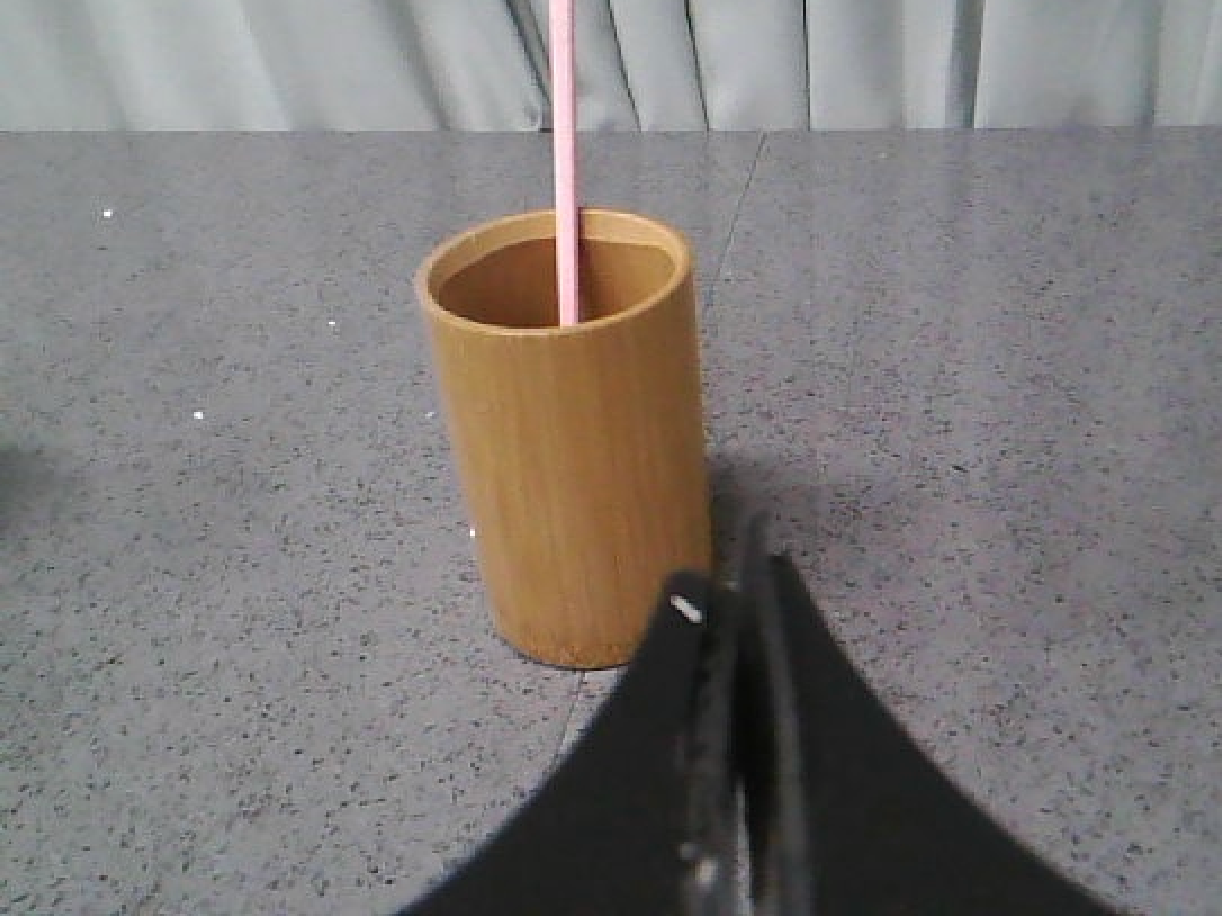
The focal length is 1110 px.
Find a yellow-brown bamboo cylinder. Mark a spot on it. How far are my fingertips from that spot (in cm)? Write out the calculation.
Where the fingertips would meet: pixel (741, 653), depth ≈ 11.7 cm
Yellow-brown bamboo cylinder: pixel (574, 453), depth ≈ 31.4 cm
Ahead = object depth − fingertip depth = 31.4 − 11.7 = 19.7 cm
Right of the fingertips ≈ -4.2 cm
Down from the fingertips ≈ -0.3 cm
Total distance = √(ahead² + right² + down²) = √(19.7² + (-4.2)² + (-0.3)²) = 20.1 cm
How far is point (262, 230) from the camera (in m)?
0.669
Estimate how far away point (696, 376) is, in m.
0.337
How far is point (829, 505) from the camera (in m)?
0.424
